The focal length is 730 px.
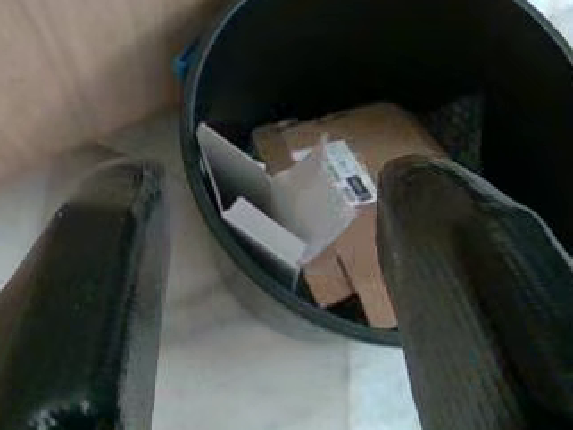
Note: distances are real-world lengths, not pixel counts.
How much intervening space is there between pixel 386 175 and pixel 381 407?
2.119ft

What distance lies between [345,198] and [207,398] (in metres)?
0.248

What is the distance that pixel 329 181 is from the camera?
1.980 feet

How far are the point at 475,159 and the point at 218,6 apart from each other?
0.868 ft

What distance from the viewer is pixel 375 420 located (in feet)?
2.338

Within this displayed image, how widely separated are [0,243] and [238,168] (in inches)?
12.79

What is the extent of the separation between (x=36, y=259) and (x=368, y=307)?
1.625 ft

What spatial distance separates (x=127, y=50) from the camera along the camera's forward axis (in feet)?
1.732

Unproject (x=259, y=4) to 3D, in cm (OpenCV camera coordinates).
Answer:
(-2.0, -15.6, 51.7)

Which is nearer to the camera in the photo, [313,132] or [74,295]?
[74,295]

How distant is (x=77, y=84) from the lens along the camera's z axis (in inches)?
21.14

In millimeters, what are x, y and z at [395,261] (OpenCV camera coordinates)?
(14, 6, 99)

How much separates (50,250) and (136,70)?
520 millimetres

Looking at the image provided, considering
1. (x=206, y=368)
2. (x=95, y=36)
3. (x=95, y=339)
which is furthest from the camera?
(x=206, y=368)

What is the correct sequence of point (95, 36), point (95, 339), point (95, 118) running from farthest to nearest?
point (95, 118), point (95, 36), point (95, 339)

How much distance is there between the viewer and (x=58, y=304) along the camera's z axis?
64 millimetres

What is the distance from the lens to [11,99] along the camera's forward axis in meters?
0.502

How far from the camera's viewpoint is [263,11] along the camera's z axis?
532 mm

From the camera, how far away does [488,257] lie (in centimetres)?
7.3

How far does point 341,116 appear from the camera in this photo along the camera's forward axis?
0.689 metres

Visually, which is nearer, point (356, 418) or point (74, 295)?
point (74, 295)

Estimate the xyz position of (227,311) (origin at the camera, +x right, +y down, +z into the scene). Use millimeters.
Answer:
(-59, 92, 722)

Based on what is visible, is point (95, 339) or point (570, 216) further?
point (570, 216)
